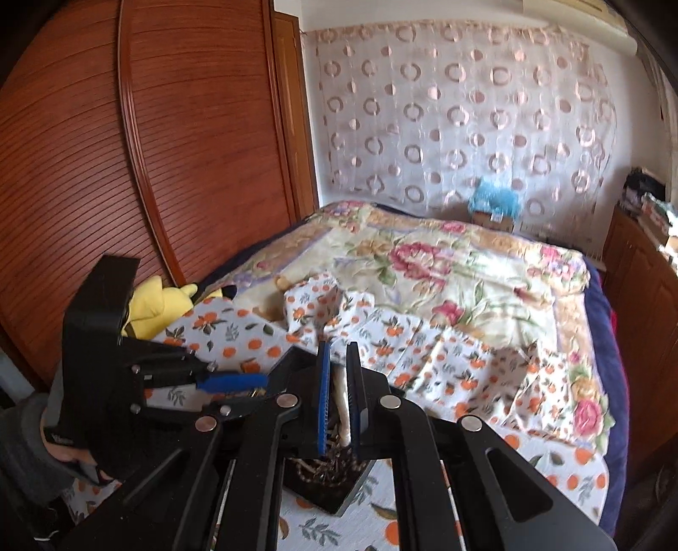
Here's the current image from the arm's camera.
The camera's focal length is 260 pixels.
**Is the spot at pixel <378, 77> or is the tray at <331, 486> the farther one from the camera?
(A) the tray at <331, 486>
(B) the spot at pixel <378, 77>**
(B) the spot at pixel <378, 77>

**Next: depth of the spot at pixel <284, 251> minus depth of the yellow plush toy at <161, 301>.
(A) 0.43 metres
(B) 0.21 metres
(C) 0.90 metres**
(A) 0.43 metres

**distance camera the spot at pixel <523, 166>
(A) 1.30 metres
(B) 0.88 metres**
(A) 1.30 metres

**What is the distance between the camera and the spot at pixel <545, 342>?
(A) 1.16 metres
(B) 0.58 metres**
(B) 0.58 metres

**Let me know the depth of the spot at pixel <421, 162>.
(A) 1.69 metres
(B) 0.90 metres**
(A) 1.69 metres

